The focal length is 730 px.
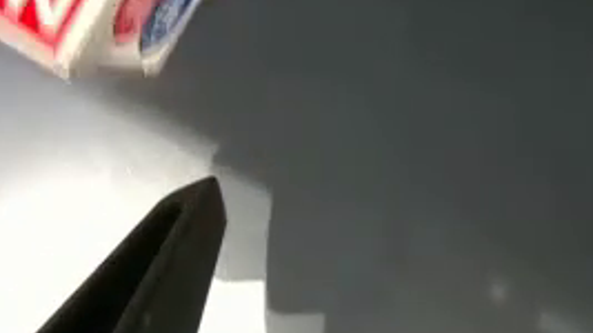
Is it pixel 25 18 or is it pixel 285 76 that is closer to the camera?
pixel 25 18

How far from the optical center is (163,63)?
175 millimetres

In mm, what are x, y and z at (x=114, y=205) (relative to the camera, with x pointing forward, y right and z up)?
(175, -40, -9)

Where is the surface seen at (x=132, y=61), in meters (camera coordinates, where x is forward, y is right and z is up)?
(0.156, -0.031, 0.020)

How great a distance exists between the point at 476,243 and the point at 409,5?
5.9 centimetres

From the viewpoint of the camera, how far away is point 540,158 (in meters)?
0.175

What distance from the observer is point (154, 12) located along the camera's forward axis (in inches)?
5.92

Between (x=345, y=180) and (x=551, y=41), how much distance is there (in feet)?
0.203

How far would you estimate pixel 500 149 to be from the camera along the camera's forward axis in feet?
0.575

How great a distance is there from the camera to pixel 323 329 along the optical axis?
0.175 m

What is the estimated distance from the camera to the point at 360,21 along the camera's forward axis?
0.575 ft

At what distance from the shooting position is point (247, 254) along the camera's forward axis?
17.5 centimetres

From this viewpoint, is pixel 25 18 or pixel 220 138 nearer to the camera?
pixel 25 18

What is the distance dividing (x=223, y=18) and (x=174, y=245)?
8.1 cm

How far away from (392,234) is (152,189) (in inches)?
2.20

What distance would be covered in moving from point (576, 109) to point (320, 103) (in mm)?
63

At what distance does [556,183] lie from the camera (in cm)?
17.5

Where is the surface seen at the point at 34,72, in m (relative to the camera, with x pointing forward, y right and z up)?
(0.175, -0.055, 0.020)

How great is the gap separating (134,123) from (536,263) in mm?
101

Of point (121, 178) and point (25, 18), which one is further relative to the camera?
point (121, 178)

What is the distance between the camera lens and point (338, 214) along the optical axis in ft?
0.575
